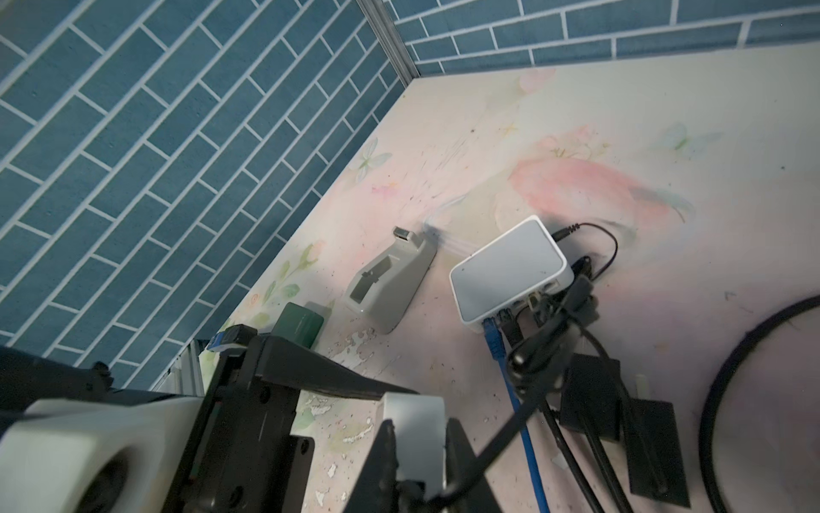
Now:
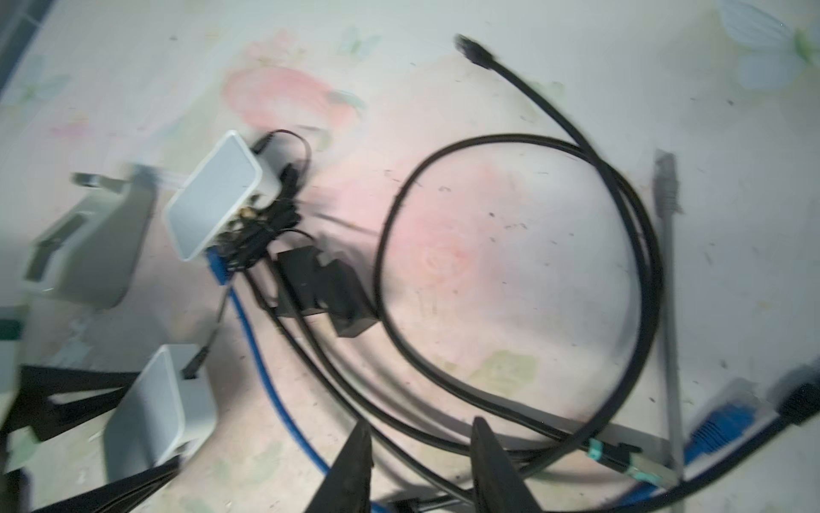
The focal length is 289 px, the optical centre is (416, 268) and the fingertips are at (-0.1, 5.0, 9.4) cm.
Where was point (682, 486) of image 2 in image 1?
out of view
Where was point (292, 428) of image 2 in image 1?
out of view
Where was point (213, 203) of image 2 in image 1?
[503, 279]
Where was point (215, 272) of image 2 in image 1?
[488, 343]
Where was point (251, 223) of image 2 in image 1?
[542, 311]
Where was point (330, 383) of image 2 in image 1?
out of view
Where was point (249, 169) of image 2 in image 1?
[552, 256]
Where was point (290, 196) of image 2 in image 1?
[587, 291]
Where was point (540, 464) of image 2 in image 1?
out of view
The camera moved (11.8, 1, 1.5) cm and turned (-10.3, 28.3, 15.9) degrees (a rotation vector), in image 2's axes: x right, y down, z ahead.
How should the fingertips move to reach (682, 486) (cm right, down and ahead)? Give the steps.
Match in image 1: out of view, so can't triangulate
Depth ≈ 16.3 cm
Right of the camera ≈ 15.1 cm
Down from the camera ≈ 11.5 cm
From the fingertips = (right, down, depth) - fingertips = (15.1, 11.5, 16.3) - (-0.1, 5.0, 9.4) = (15.2, 6.5, 6.9) cm
Is that point where the fingertips would close? no
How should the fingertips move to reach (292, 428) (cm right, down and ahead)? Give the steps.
Match in image 1: out of view, so can't triangulate
Depth ≈ 20.1 cm
Right of the camera ≈ -8.7 cm
Down from the camera ≈ 10.4 cm
From the fingertips = (right, down, depth) - fingertips = (-8.7, 10.4, 20.1) - (-0.1, 5.0, 9.4) = (-8.6, 5.4, 10.7) cm
Is that point where the fingertips would close? no
